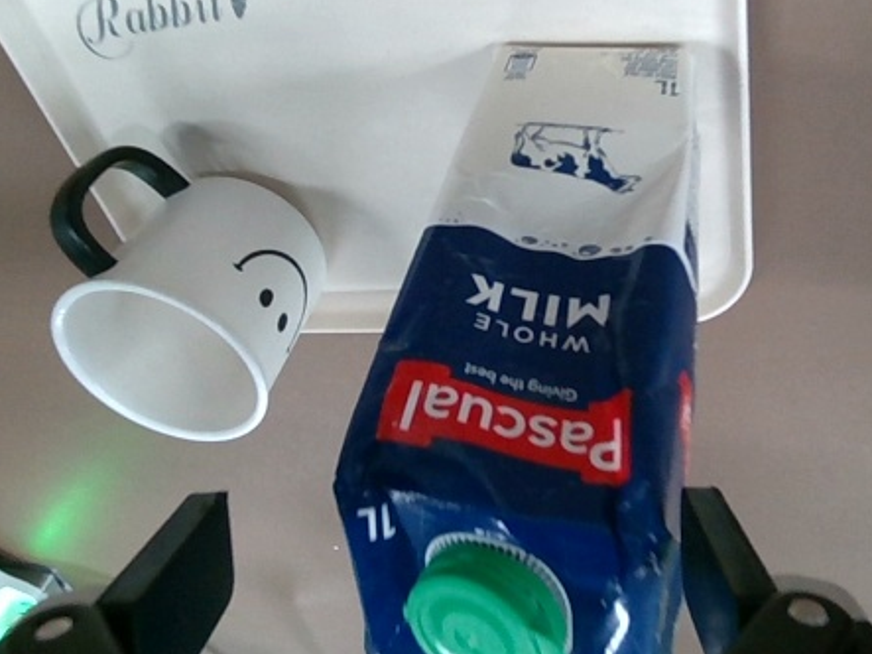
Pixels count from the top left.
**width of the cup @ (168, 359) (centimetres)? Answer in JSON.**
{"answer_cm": 9.5}

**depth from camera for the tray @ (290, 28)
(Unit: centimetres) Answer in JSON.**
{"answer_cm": 31.1}

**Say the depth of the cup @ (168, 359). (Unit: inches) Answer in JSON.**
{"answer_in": 13.8}

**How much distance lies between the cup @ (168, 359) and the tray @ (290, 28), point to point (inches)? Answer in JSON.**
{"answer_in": 6.4}

